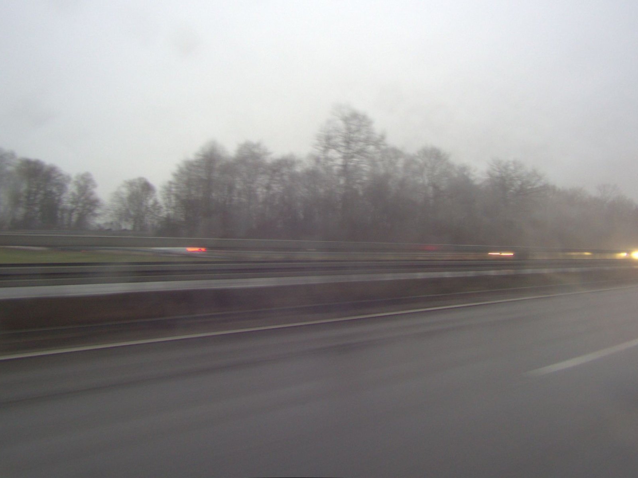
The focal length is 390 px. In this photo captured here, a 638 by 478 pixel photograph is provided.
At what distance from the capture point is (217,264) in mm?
8174

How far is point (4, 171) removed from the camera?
6.14m

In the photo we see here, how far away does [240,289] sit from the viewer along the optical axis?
346 inches

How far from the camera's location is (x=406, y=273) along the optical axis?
1206 centimetres

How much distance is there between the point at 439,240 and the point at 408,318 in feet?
18.9

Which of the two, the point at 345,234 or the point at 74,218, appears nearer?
the point at 74,218

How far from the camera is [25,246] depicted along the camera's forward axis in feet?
20.7

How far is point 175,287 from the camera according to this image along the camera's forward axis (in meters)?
8.30

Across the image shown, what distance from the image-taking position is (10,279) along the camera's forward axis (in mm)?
6057

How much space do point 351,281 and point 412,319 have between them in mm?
3585

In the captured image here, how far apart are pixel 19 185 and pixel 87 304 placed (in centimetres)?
218

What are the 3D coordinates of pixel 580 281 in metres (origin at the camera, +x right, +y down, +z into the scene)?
(10.63, 1.67, 16.53)

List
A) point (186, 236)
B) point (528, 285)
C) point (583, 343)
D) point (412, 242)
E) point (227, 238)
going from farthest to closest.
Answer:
point (528, 285) > point (412, 242) > point (227, 238) > point (186, 236) > point (583, 343)

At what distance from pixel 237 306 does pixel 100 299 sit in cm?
252

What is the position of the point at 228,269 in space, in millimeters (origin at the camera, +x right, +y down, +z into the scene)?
(-1937, 616, 8270)

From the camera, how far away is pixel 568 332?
6858 millimetres

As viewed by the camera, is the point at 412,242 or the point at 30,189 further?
the point at 412,242

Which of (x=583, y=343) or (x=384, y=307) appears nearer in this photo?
(x=583, y=343)

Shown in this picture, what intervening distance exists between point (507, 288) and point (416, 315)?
6342 mm

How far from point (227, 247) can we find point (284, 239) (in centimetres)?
136

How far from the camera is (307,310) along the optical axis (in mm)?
8228

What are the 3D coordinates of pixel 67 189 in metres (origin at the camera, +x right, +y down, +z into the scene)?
(-4.37, -0.83, 6.61)

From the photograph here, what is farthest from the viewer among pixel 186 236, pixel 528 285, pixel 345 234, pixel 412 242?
pixel 528 285
